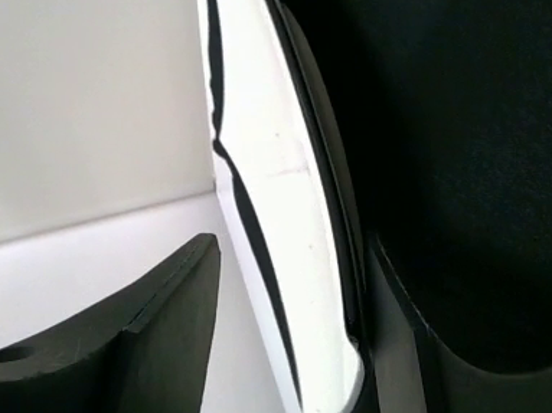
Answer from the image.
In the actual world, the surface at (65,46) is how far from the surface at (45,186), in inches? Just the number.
10.0
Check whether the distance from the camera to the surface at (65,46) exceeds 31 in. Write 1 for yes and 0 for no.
0
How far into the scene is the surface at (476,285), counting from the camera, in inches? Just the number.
5.3
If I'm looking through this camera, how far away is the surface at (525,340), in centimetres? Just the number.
11.9
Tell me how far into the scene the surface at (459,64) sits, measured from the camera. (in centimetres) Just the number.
11.6
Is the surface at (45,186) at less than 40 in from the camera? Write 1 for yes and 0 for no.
1
